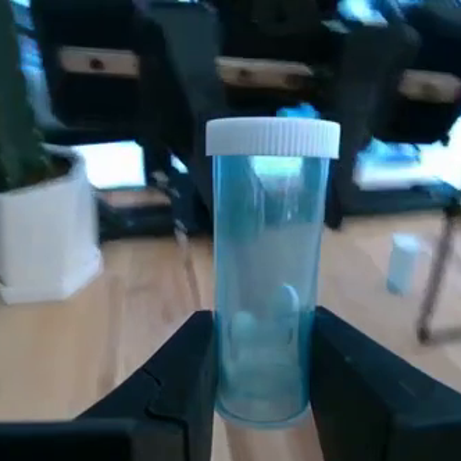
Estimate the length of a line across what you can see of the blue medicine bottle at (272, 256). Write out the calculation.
True size ≈ 6.3 cm
Edges: (272, 117), (272, 429)
Size in pixels = 429 - 117 = 312 px
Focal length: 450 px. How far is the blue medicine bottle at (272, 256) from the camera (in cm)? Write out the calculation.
Distance from the camera = focal length × true size / size in pixels = 450 × 6.3 / 312 = 9.1 cm
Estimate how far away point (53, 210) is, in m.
0.449
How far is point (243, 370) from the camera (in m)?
0.094
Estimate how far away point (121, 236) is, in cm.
61.5
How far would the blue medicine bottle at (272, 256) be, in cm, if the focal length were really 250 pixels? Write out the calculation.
Distance from the camera = focal length × true size / size in pixels = 250 × 6.3 / 312 = 5.0 cm
